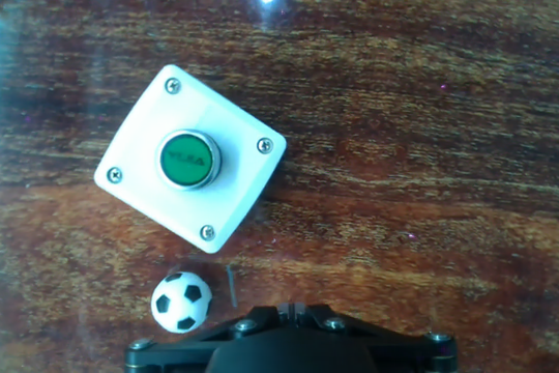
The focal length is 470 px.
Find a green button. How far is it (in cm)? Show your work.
Position in the image: (186, 155)
Edge pixels: (160, 160), (212, 160)
Span in the image = 212 - 160 = 52 px
True span ≈ 2.4 cm
Depth = focal length × true span / span in the image = 470 × 2.4 / 52 = 21.7 cm
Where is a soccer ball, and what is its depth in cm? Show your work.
Position in the image: (182, 293)
Edge pixels: (160, 323), (202, 281)
Span in the image = √((202 - 160)² + (323 - 281)²) = 59 px
True span ≈ 3.3 cm
Depth = focal length × true span / span in the image = 470 × 3.3 / 59 = 26.3 cm
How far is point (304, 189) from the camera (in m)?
0.31
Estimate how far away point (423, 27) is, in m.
0.31
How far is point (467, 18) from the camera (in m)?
0.31
